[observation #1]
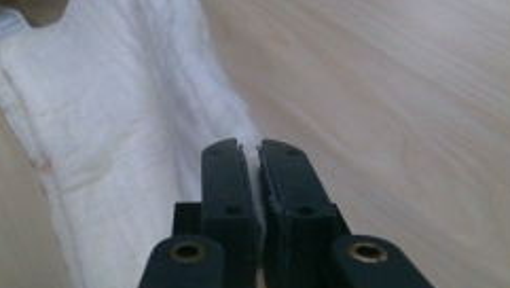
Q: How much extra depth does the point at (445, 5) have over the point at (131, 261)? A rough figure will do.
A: Roughly 4 inches
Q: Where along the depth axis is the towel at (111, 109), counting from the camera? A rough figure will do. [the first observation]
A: Roughly 9 inches
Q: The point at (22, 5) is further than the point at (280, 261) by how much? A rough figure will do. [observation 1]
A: Roughly 11 inches
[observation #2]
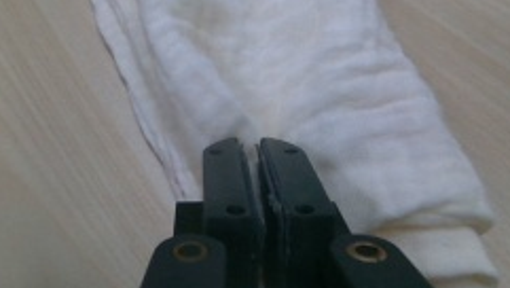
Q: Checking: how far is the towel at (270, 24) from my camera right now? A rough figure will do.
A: Roughly 5 inches
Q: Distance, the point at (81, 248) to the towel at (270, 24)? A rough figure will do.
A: Roughly 3 inches
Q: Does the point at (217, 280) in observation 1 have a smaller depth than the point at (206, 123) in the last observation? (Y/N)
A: Y
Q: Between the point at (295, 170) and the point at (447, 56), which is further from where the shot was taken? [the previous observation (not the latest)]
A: The point at (447, 56)
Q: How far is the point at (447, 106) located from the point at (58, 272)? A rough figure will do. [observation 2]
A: Roughly 4 inches
